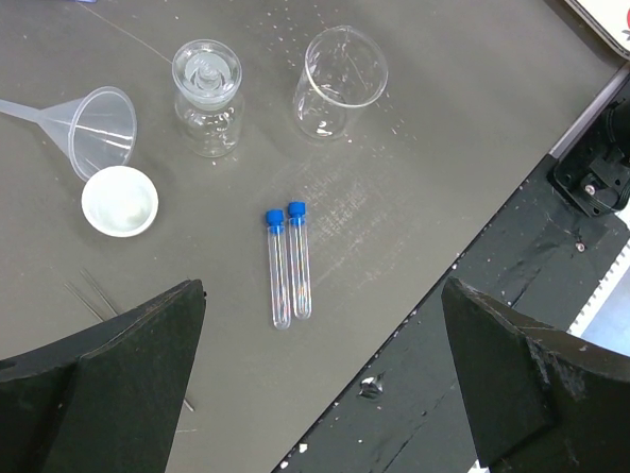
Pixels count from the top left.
How far does pixel (151,325) lie from the point of view of this shot? Tell me briefly.
106 mm, roughly.
is pixel (224,300) further away than 700 mm from cam
Answer yes or no.
no
Find the distance between pixel (64,137) and the camera. Tell me briefly.
About 269 mm.
